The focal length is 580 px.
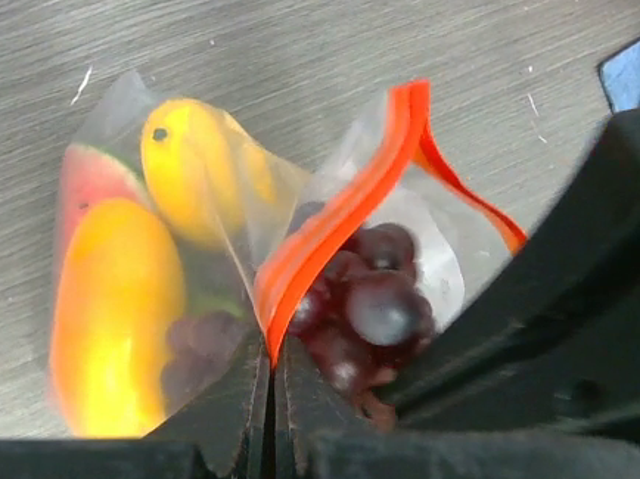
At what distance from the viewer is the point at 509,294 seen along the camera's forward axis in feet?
0.462

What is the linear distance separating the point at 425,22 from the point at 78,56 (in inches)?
8.93

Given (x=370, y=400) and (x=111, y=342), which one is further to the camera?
(x=111, y=342)

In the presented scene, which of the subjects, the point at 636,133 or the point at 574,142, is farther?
the point at 574,142

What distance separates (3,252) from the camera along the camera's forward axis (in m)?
0.328

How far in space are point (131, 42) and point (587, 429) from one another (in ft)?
1.054

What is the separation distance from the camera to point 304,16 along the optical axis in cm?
37.9

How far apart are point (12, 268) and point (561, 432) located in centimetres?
31.3

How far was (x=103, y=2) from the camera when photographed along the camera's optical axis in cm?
33.9

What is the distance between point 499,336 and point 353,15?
0.303m

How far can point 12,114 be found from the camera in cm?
32.6

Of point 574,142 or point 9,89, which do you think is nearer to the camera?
point 9,89

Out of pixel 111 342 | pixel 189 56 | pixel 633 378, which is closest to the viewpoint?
pixel 633 378

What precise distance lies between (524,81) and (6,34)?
344mm

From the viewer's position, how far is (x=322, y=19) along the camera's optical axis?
38.3 centimetres

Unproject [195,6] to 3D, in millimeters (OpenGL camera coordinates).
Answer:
(-76, 142, -356)

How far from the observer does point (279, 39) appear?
1.229 ft

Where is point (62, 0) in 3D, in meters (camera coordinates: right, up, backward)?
(-0.149, 0.138, -0.331)

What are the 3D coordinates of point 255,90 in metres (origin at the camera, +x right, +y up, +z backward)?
(-0.041, 0.094, -0.372)

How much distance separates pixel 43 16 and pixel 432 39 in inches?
9.79

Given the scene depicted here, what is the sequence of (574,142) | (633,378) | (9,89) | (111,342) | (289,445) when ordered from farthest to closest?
(574,142) → (9,89) → (111,342) → (633,378) → (289,445)

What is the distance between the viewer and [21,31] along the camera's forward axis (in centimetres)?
32.5

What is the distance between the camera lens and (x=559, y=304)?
0.433 ft
